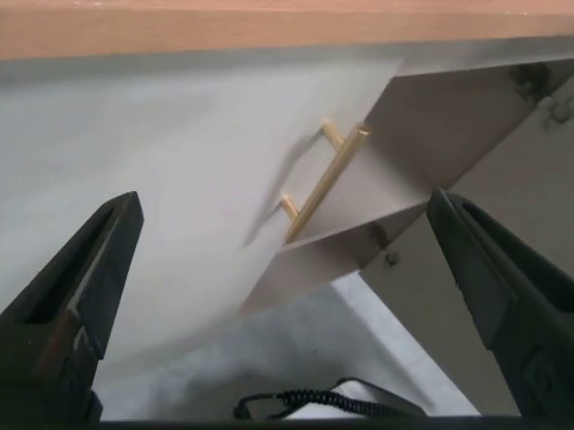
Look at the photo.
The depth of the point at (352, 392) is 0.63 m.
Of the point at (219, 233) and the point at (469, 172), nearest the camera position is the point at (219, 233).
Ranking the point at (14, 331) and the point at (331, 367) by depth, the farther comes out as the point at (331, 367).
